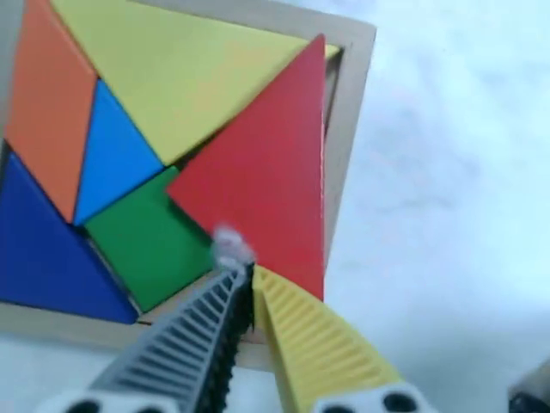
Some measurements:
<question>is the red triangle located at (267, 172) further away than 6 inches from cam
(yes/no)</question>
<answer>no</answer>
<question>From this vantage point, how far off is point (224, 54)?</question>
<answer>~4.9 inches</answer>
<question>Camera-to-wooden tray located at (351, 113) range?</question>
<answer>~5.0 inches</answer>
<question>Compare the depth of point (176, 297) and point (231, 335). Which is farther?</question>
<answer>point (176, 297)</answer>
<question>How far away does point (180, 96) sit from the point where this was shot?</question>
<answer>~4.9 inches</answer>
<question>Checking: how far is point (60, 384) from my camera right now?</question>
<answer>~5.3 inches</answer>
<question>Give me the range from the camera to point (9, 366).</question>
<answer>~5.2 inches</answer>
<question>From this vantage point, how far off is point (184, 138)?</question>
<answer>~4.9 inches</answer>
